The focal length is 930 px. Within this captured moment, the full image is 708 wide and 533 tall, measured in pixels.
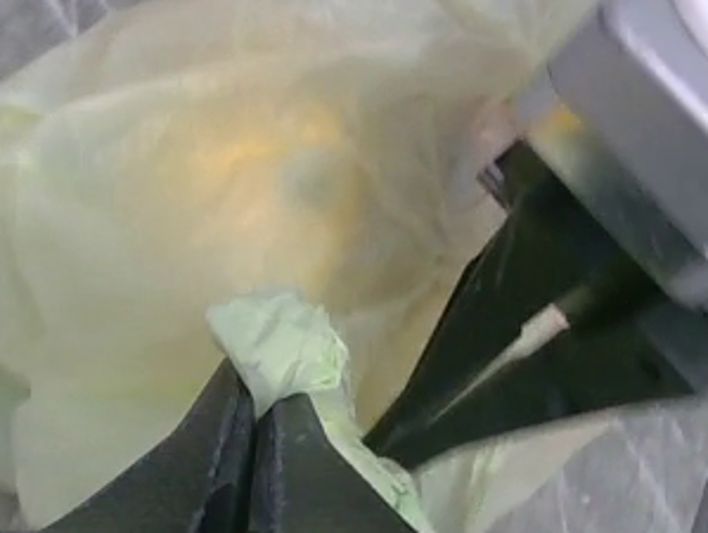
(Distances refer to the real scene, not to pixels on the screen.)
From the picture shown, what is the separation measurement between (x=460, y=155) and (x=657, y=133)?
0.122 meters

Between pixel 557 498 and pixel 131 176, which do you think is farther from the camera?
pixel 557 498

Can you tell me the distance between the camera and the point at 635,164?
0.136m

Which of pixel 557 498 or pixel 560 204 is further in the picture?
pixel 557 498

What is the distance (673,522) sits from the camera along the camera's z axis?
494 mm

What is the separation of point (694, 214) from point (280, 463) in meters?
0.072

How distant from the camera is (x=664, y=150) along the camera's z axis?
131 mm

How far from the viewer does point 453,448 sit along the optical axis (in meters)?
0.236

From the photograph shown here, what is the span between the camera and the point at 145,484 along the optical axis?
0.304 feet

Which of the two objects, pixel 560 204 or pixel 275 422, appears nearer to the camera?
pixel 275 422

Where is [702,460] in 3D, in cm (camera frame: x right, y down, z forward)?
(19.1, 10.7, 51.7)

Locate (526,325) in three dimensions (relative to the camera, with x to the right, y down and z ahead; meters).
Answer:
(0.039, 0.013, 0.210)

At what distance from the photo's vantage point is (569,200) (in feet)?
0.618

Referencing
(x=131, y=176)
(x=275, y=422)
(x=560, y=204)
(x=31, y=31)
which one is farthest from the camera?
(x=31, y=31)

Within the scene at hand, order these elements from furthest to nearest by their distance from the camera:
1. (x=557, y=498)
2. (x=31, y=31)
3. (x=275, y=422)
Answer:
(x=557, y=498) → (x=31, y=31) → (x=275, y=422)

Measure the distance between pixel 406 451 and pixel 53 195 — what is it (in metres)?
0.110

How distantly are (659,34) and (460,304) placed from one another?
0.340ft

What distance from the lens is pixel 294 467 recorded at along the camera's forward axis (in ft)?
0.321

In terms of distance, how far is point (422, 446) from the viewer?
0.240 m

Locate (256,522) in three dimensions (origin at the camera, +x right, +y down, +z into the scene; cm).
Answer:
(-0.9, 2.4, 8.6)

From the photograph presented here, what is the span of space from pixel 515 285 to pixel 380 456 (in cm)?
6.4

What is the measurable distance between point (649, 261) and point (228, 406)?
0.317 feet

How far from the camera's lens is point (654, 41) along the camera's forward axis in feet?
0.414
